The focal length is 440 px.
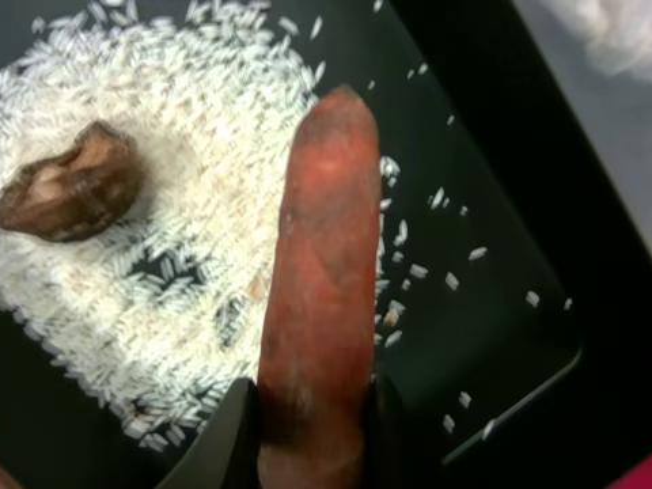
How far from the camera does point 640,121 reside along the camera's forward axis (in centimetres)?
17.3

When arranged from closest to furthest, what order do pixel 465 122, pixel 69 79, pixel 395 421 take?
pixel 395 421 < pixel 69 79 < pixel 465 122

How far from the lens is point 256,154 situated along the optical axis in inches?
6.03

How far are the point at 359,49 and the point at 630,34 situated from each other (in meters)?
0.09

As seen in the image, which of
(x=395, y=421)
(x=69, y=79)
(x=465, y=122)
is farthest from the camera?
(x=465, y=122)

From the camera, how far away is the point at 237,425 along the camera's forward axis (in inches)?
2.78

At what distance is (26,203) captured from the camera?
0.12 metres

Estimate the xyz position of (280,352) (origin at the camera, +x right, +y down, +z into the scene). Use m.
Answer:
(-0.008, 0.019, 0.078)

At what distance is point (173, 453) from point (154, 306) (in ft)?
0.19

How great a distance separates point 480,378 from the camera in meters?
0.18

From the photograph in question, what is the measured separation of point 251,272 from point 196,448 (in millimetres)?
96

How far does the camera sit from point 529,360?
7.12 inches

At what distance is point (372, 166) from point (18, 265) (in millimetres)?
131

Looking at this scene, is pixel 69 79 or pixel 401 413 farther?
pixel 69 79

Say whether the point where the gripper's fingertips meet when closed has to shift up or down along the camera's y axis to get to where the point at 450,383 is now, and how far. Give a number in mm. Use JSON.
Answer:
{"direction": "down", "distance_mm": 22}

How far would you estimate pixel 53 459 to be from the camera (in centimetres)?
13.2

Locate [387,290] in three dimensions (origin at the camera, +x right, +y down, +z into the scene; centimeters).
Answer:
(2.3, 1.7, 16.7)

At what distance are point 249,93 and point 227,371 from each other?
100 millimetres

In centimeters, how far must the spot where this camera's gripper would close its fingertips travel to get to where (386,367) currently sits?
8.2

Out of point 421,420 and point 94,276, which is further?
point 421,420

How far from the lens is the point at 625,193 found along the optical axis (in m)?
0.18

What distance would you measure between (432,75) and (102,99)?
0.11 meters

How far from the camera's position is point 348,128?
82 mm

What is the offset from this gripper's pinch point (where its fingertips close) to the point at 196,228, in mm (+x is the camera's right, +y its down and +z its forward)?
(-42, -40, 58)

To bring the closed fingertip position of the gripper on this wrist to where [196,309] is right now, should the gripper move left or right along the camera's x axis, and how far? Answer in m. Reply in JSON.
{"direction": "left", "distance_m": 0.043}

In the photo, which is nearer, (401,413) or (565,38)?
(401,413)

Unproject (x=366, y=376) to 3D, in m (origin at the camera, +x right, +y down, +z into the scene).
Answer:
(0.007, 0.024, 0.080)
